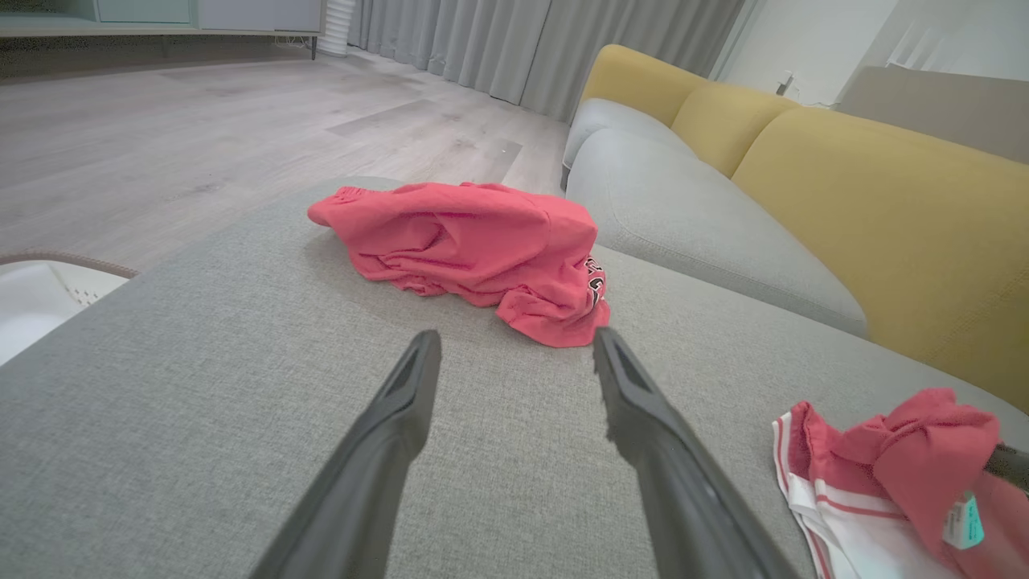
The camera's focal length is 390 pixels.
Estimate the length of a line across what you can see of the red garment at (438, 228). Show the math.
Actual size ≈ 23.4 cm
Edges: (337, 191), (603, 289)
Size in pixels = sqrt((603 - 337)^2 + (289 - 191)^2) = 283 px
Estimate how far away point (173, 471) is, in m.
0.162
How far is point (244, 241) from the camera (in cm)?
30.3
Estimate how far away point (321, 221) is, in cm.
28.5
